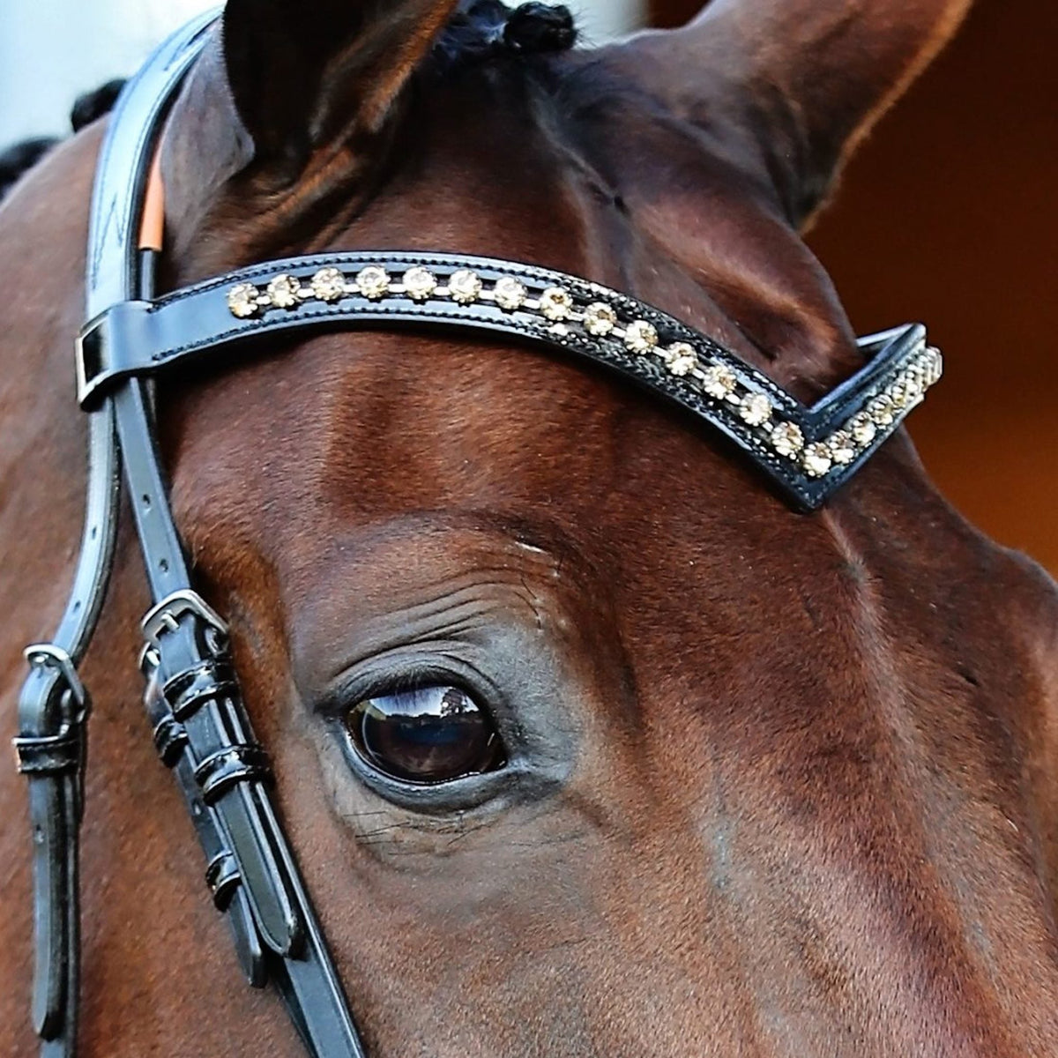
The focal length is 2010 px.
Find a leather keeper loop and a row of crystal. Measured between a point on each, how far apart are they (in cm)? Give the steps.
Leather keeper loop: at (232, 771), depth ≈ 53.3 cm
Row of crystal: at (608, 328), depth ≈ 56.8 cm
Offset across the image ≈ 15.8 cm
Depth offset = 56.8 - 53.3 = 3.5 cm
Total distance = sqrt(offset across the image^2 + depth offset^2) = sqrt(15.8^2 + 3.5^2) = 16.2 cm
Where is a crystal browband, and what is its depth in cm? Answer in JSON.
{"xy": [541, 322], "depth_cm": 56.7}
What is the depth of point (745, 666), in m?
0.533
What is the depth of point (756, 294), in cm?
61.1
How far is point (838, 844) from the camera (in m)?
0.513
